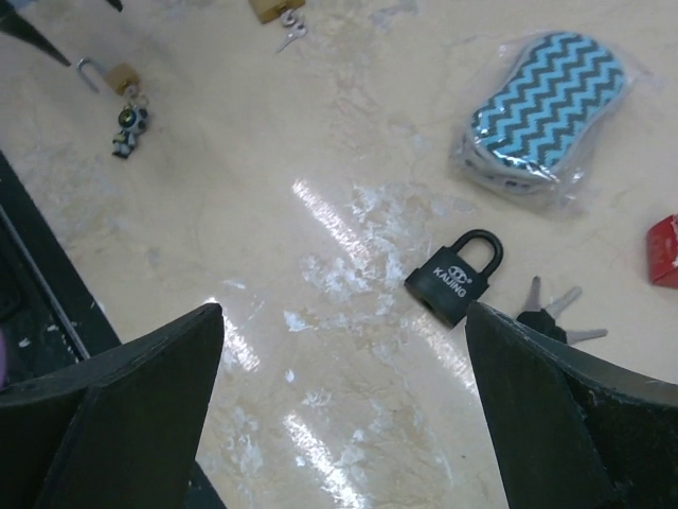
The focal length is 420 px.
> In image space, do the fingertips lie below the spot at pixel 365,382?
No.
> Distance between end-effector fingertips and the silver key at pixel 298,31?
Right now, the silver key at pixel 298,31 is 16.6 in from the gripper tips.
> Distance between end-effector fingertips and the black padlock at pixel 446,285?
Right now, the black padlock at pixel 446,285 is 8.4 in from the gripper tips.
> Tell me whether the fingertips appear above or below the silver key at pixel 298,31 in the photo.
The fingertips appear below the silver key at pixel 298,31 in the photo.
